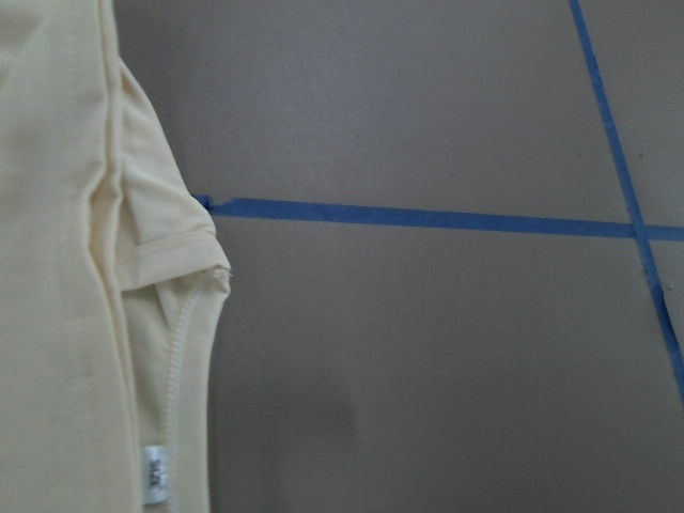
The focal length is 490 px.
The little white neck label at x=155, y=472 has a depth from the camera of 19 centimetres.
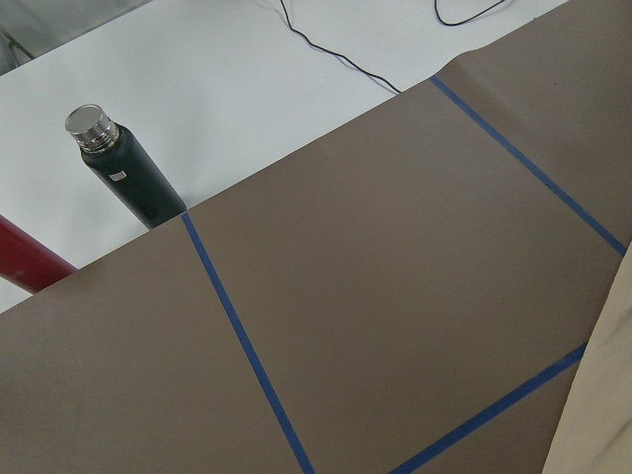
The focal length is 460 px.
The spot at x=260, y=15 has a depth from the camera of 97 centimetres.
